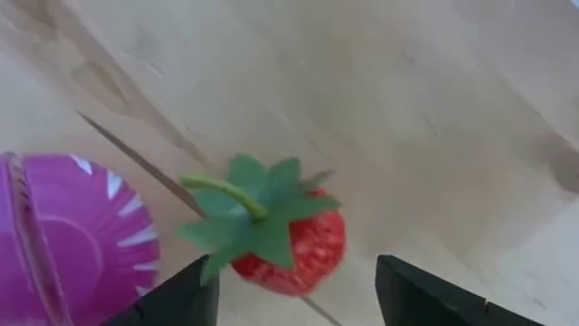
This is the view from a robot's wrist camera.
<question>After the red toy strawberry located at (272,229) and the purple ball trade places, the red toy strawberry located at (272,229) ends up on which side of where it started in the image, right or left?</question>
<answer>left</answer>
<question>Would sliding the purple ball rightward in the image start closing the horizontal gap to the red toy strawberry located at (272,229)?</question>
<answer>yes</answer>
